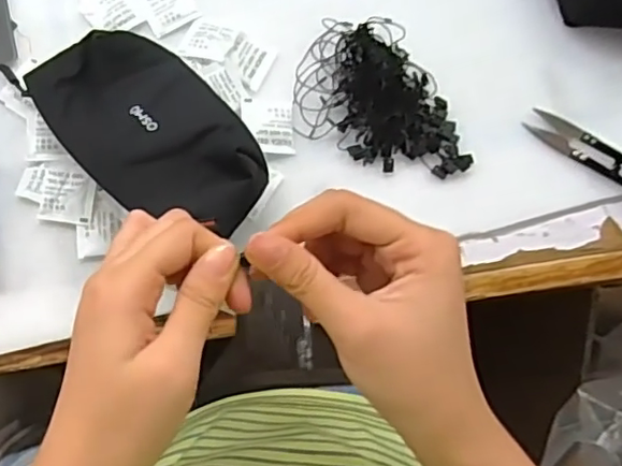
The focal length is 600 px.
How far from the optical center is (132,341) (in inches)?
8.89

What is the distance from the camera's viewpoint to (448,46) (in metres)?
0.48

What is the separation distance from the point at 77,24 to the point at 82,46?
59 mm

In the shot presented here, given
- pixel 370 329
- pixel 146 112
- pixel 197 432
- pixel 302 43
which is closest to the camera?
pixel 370 329

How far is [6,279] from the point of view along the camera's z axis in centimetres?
39.1

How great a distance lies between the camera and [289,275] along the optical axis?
256mm

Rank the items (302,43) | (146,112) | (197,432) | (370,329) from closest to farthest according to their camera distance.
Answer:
(370,329), (146,112), (197,432), (302,43)

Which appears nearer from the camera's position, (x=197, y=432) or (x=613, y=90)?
(x=197, y=432)

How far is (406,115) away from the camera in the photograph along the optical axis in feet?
1.45

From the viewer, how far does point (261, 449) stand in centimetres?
40.3

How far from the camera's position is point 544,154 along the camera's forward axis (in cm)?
46.8

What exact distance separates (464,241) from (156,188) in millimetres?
220

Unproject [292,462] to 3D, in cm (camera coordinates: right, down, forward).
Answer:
(-1.5, 14.7, 40.2)

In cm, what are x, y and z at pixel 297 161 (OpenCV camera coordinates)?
(-1.3, -5.2, 44.0)

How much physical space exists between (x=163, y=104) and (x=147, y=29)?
9.9 centimetres

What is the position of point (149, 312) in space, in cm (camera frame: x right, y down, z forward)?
(-6.6, 3.3, 23.9)

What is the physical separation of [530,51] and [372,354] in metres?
0.33

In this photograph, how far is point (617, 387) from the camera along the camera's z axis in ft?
1.96

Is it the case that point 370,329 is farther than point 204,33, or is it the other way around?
point 204,33

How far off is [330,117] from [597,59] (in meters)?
0.20

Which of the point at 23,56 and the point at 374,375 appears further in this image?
the point at 23,56

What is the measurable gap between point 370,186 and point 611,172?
0.529 ft

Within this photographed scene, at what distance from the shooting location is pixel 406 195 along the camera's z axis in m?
0.45
